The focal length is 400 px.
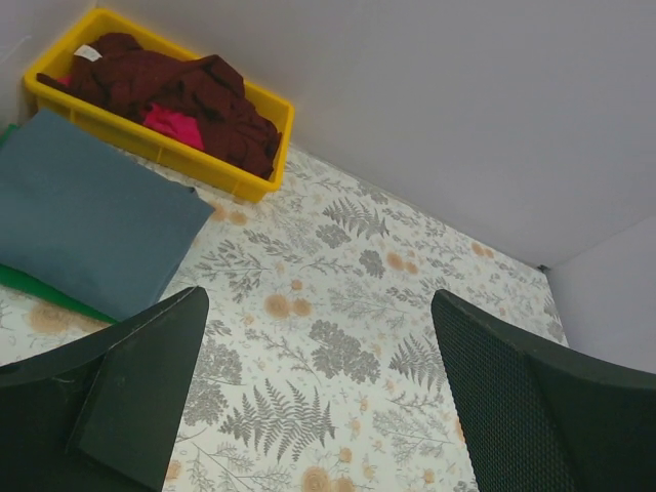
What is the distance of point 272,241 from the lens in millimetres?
658

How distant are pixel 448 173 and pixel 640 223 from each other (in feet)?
1.589

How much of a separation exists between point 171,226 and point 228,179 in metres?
0.144

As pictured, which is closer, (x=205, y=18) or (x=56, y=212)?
(x=56, y=212)

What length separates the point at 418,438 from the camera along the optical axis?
1.942ft

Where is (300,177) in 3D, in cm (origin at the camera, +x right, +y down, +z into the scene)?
(-3.7, -14.0, 78.2)

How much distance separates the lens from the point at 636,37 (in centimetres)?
63.2

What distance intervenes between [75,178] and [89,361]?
1.601 ft

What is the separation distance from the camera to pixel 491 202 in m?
0.923

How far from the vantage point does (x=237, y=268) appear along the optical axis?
59.7 cm

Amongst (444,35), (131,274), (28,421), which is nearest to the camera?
(28,421)

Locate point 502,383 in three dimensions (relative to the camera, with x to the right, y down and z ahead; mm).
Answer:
(42, 31, 91)

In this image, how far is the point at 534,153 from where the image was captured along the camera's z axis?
81.2cm

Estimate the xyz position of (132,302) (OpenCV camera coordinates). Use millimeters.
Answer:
(-215, 61, 458)

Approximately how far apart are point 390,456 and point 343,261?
315 millimetres

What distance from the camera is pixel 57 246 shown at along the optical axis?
1.430ft

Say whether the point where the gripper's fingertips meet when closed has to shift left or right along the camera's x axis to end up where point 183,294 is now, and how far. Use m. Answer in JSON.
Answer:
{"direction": "left", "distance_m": 0.044}

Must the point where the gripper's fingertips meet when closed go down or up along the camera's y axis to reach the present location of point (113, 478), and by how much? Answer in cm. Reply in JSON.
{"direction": "down", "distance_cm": 3.1}

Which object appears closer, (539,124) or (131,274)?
(131,274)

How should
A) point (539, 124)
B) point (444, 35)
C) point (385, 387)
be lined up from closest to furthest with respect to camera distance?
point (385, 387) → point (444, 35) → point (539, 124)

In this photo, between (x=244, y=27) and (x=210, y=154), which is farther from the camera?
(x=244, y=27)

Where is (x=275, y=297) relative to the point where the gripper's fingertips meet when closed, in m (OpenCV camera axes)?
(-0.066, 0.054, 0.453)

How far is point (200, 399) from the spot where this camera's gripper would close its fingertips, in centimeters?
38.7

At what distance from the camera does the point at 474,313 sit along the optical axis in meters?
0.115

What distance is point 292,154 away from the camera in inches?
31.81

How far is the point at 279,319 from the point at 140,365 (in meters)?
0.493

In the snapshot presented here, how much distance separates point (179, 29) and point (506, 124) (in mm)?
627
